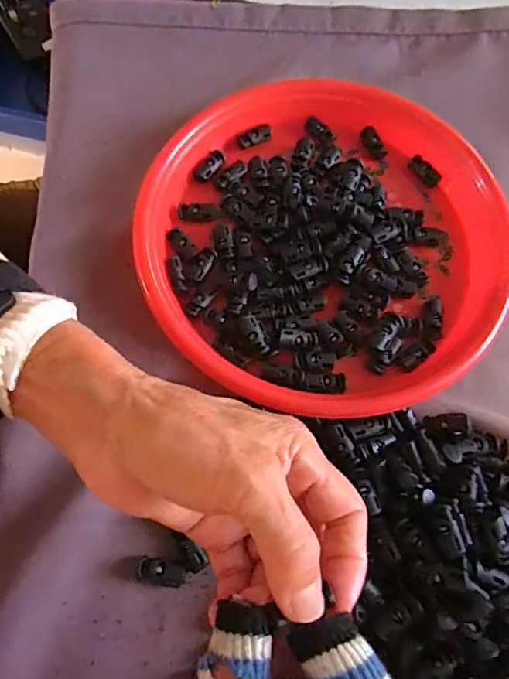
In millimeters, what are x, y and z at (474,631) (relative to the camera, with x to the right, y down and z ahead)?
(112, 149, 261)

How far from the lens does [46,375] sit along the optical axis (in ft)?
0.663

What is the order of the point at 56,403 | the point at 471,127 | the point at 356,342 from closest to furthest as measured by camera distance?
the point at 56,403 < the point at 356,342 < the point at 471,127

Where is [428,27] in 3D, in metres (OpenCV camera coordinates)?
(0.150, -0.270, 0.443)

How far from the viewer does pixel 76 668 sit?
0.282 metres

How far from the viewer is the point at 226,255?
0.357 meters

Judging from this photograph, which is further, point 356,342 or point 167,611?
point 356,342

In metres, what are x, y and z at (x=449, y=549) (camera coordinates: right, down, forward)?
(0.104, 0.112, 0.273)

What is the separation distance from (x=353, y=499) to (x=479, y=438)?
0.140 meters

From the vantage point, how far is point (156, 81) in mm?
425

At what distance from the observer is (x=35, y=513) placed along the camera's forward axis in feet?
0.971

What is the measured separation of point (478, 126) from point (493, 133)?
13mm

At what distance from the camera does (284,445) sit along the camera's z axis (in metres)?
0.204

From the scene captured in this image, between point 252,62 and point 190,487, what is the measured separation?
383mm

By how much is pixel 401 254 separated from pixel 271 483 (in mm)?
240

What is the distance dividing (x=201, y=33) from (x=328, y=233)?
232mm

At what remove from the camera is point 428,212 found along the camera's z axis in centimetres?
38.5

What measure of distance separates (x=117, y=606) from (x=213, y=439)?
0.575 feet

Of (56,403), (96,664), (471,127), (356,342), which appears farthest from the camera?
(471,127)

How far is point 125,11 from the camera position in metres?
0.445

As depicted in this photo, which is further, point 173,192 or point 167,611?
point 173,192

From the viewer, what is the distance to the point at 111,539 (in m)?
0.299

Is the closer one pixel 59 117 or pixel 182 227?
pixel 182 227
